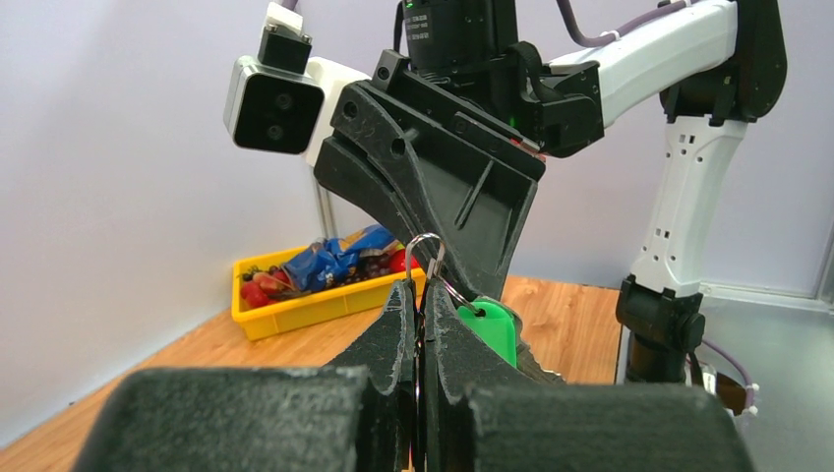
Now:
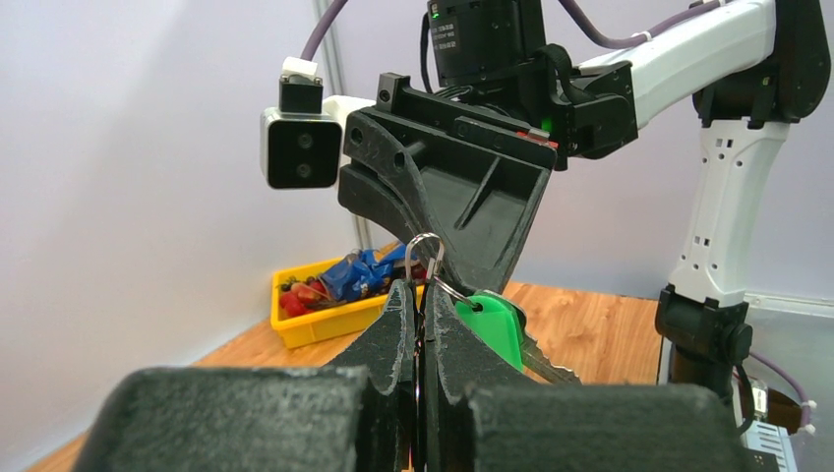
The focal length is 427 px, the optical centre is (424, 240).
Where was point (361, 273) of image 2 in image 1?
[326, 263]
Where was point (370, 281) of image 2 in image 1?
[335, 271]
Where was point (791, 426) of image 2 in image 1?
[736, 408]
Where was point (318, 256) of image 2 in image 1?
[281, 244]
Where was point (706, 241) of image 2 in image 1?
[666, 233]
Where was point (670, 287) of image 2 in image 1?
[631, 277]
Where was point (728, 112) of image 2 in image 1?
[691, 109]
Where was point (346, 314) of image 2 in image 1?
[311, 304]
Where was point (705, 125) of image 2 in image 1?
[670, 121]
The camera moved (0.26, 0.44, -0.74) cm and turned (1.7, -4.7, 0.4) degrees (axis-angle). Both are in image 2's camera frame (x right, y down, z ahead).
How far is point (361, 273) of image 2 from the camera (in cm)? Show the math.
Match in image 1: (326, 263)
Lens distortion: small
Without the rotation = (326, 263) rotated by (-1.7, 4.7, -0.4) degrees = (362, 276)
Disparity in y = 276 - 273 = 3 px, too small to triangulate
Estimated depth ≈ 77.8 cm
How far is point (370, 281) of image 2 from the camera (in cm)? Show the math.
Match in image 1: (335, 271)
Lens distortion: small
Without the rotation = (335, 271) rotated by (-1.7, 4.7, -0.4) degrees = (371, 284)
Disparity in y = 284 - 281 = 3 px, too small to triangulate
Estimated depth ≈ 77.7 cm
